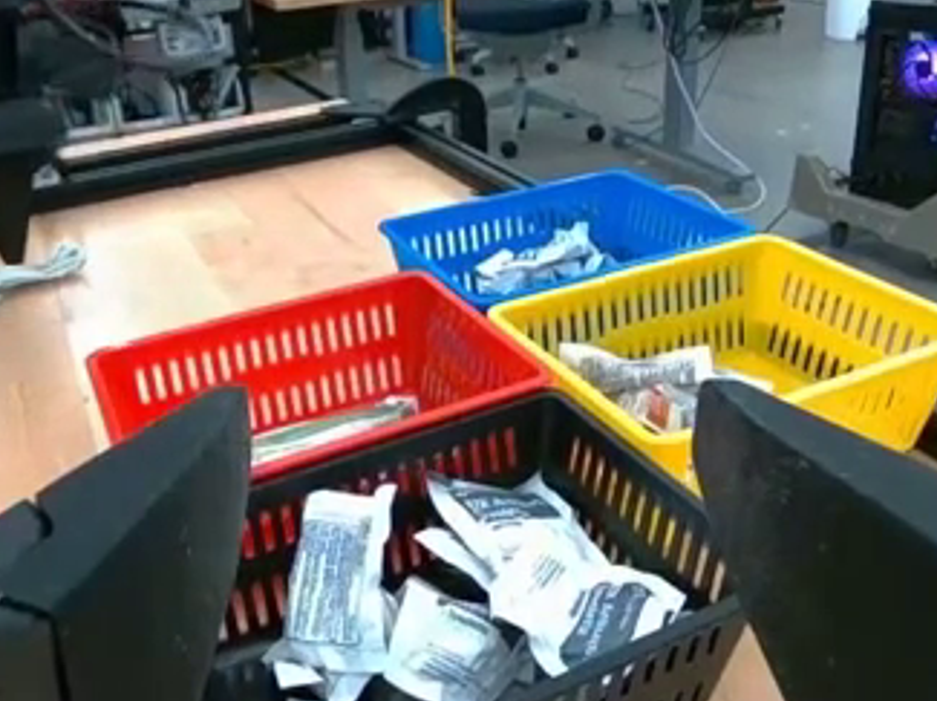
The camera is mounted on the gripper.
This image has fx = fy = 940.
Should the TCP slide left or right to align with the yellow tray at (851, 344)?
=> Going by the photo, right.
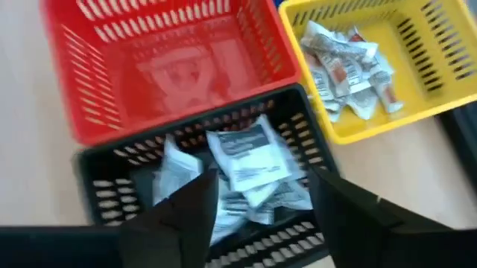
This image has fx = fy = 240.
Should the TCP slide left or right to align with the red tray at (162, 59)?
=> Going by the photo, left.
